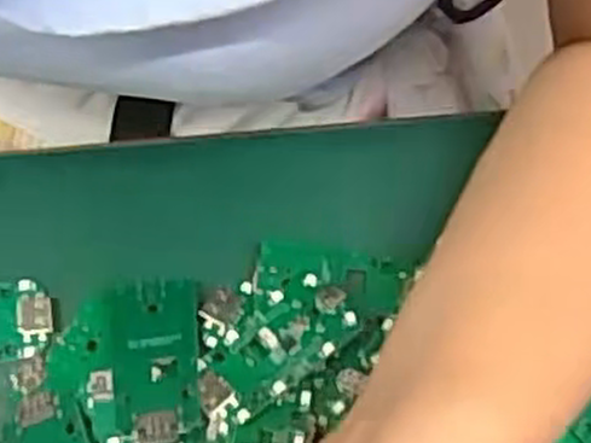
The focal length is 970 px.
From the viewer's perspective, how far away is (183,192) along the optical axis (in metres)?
0.369

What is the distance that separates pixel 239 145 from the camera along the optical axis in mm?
375

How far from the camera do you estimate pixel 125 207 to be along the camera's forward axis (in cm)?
36.7

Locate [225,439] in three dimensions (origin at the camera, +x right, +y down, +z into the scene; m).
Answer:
(-0.024, 0.075, 0.331)

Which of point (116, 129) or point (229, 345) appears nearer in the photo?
point (229, 345)

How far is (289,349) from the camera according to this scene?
339 millimetres

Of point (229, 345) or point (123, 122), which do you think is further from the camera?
point (123, 122)

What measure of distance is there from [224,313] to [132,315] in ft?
0.109

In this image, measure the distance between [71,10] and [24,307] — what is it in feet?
0.489

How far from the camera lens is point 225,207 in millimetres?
367

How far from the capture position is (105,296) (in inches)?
14.00

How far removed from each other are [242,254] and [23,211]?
85mm

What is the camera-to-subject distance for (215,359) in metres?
0.342

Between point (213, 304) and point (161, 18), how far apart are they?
0.448 feet

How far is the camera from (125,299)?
353mm

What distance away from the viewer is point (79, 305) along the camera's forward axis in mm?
355

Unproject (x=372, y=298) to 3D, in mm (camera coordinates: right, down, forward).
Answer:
(28, 28, 354)

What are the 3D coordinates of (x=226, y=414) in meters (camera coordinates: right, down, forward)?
(-0.024, 0.067, 0.331)

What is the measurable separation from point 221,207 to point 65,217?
5.9cm

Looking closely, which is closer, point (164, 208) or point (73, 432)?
point (73, 432)

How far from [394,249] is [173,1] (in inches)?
5.89
